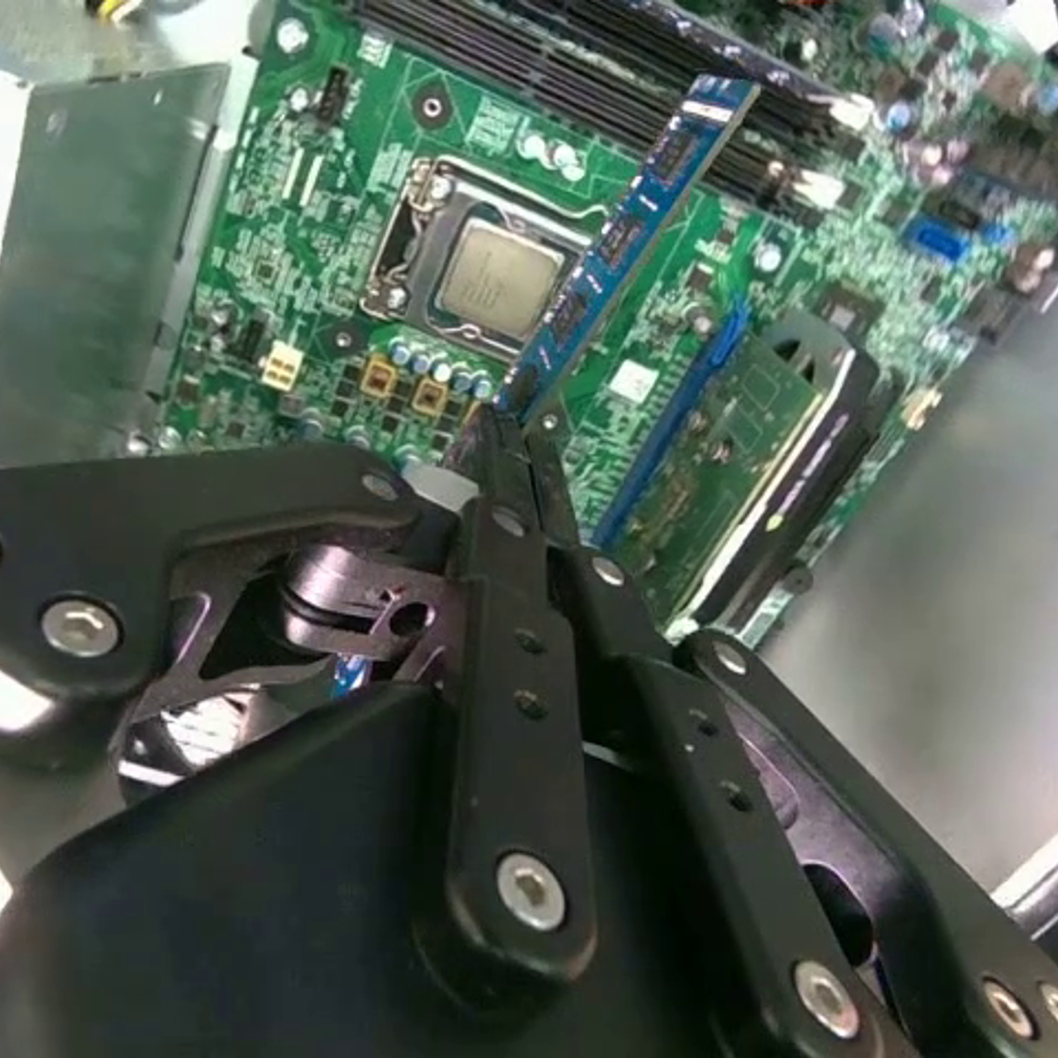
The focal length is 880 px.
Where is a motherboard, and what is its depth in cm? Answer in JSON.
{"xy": [439, 153], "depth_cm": 25.8}
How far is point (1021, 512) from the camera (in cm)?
25.4
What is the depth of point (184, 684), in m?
0.099
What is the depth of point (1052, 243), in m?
0.268
